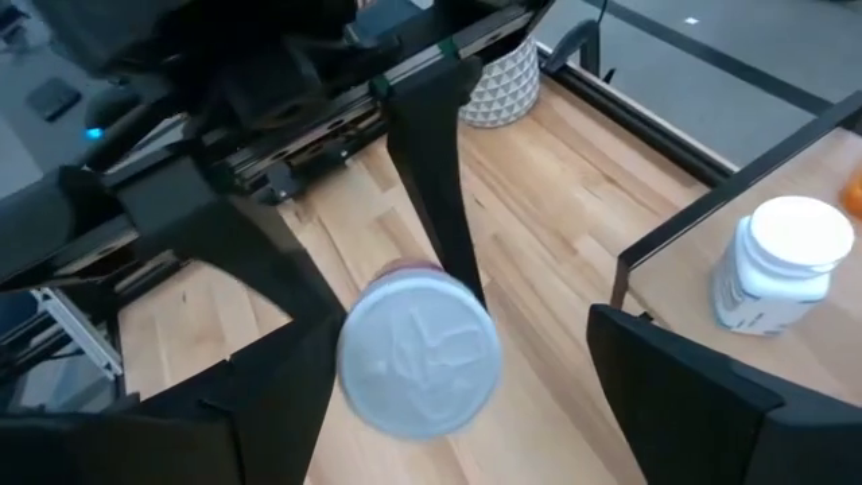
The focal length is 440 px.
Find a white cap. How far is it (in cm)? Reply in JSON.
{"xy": [420, 359], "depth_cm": 9.9}
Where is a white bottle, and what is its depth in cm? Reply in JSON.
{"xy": [791, 243], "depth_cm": 20.8}
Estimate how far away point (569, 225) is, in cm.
50.7
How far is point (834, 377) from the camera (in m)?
0.243
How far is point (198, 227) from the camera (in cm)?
11.0
